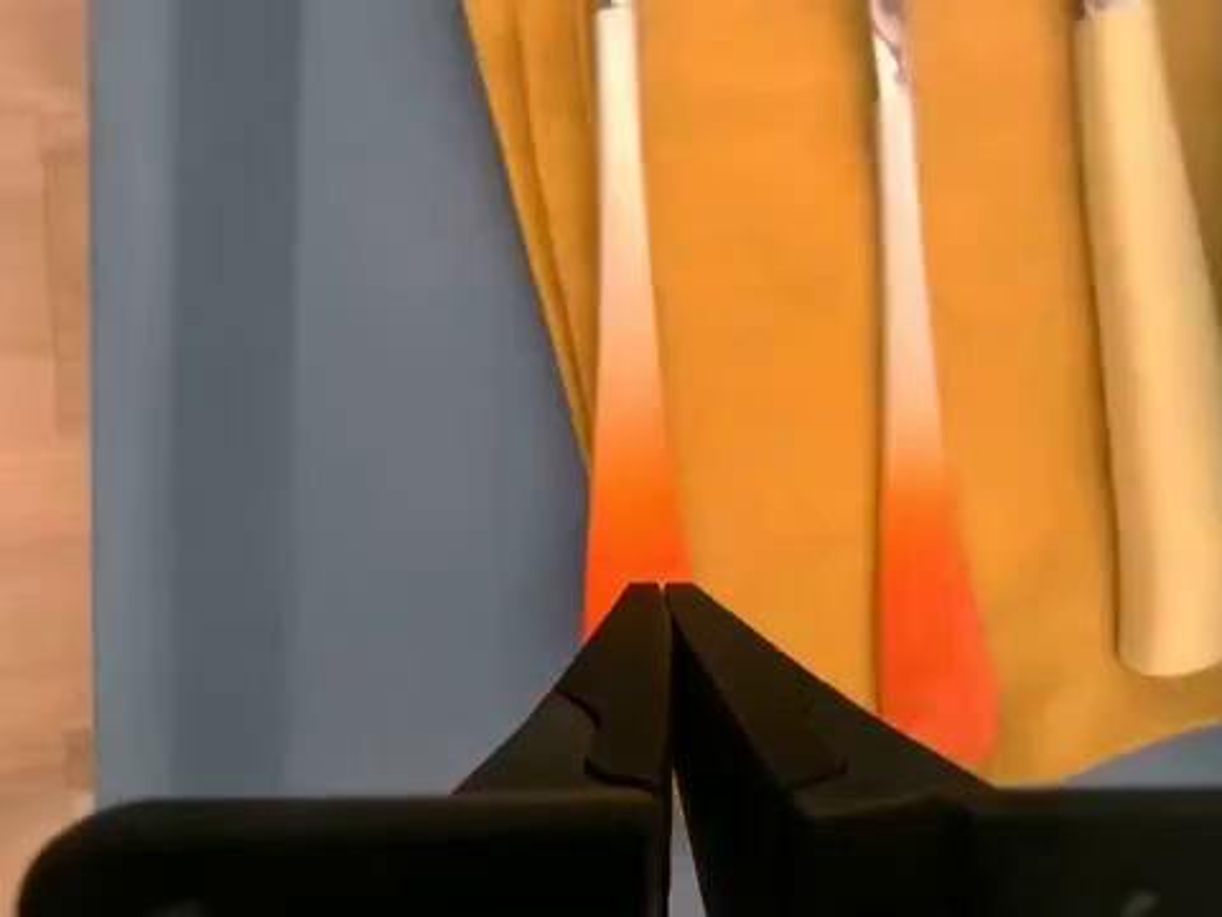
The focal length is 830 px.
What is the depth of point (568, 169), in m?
0.12
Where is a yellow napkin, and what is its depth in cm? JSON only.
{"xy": [777, 332], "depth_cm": 13.1}
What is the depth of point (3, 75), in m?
0.12
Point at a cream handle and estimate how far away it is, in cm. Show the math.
Pixel: (1157, 357)
Edges: (1101, 340), (1220, 331)
Apparent span = √((1220 - 1101)² + (340 - 331)²) = 119 px
True span ≈ 1.8 cm
Depth = focal length · true span / apparent span = 830 · 1.8 / 119 = 12.6 cm
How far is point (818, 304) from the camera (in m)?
0.13
